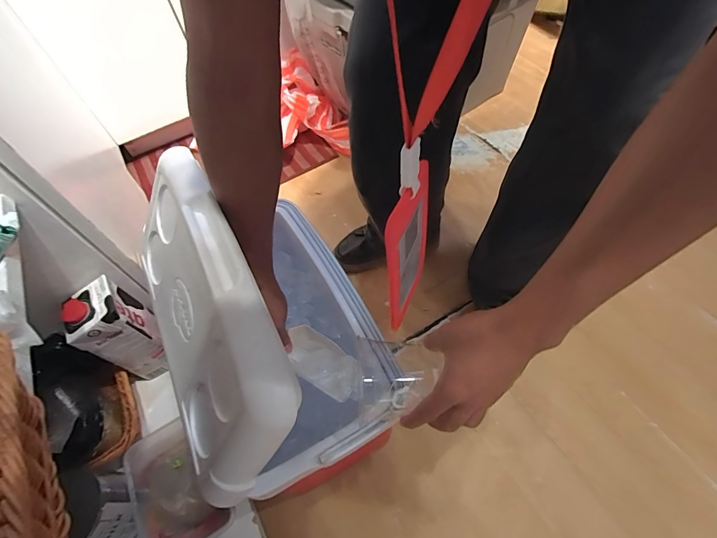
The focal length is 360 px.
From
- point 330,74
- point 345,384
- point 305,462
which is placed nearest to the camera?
point 305,462

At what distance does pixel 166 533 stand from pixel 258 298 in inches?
16.02

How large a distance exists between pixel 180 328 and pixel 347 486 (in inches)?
16.73

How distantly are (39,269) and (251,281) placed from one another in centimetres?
33.8

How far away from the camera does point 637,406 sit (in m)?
0.657

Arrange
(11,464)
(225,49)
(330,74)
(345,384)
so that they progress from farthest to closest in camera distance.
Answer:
1. (330,74)
2. (345,384)
3. (225,49)
4. (11,464)

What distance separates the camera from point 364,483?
636 millimetres

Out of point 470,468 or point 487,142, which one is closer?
point 470,468

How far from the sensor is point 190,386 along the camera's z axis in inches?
15.40

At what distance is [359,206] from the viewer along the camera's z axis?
38.27 inches

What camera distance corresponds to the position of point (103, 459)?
0.522 m

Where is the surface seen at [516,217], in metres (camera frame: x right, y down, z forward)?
(0.234, -0.076, 0.536)

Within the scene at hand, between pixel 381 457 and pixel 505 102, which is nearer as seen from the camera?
pixel 381 457

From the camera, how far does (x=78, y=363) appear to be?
0.588 m

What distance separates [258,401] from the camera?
10.76 inches

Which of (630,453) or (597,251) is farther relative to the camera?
(630,453)

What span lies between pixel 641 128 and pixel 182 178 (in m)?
0.417

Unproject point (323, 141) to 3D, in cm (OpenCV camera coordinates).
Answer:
(-10.9, -39.8, 112.4)

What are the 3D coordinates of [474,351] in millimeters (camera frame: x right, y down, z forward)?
(100, 72, 314)

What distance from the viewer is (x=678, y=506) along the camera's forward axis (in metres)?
0.589

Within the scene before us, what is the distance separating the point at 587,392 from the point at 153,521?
0.728 meters

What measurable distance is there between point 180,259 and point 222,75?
210 millimetres

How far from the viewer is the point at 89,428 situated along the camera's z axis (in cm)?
53.3
